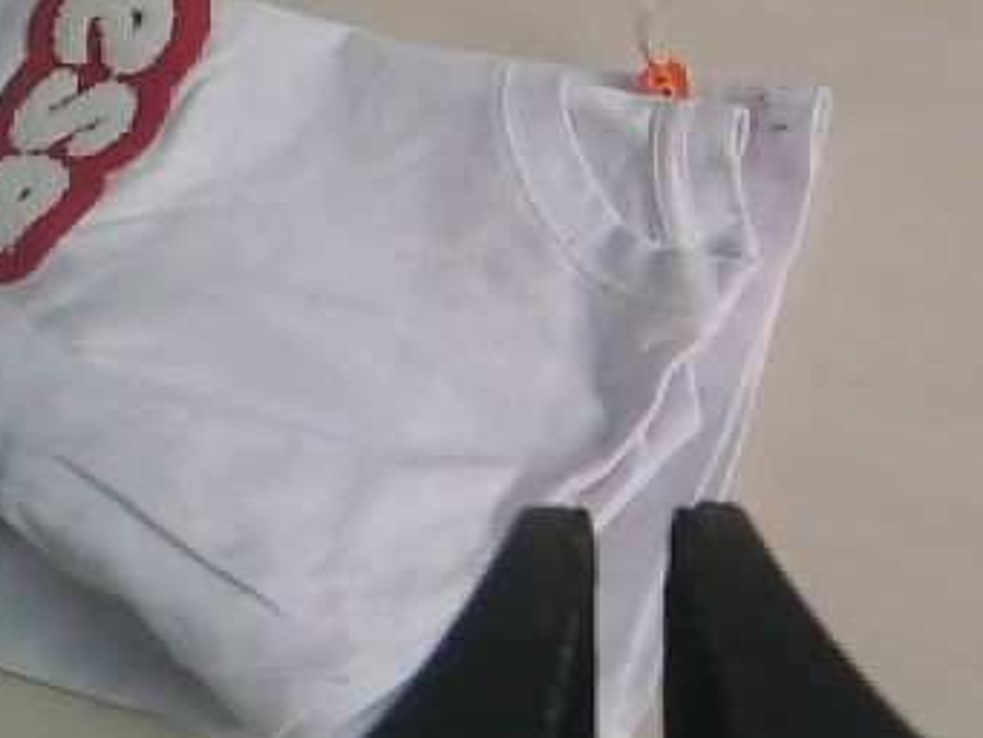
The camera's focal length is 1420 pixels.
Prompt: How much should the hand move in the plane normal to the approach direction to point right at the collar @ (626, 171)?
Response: Right 0.4 centimeters, down 6.6 centimeters

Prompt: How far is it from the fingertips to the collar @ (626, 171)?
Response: Approx. 32.2 centimeters

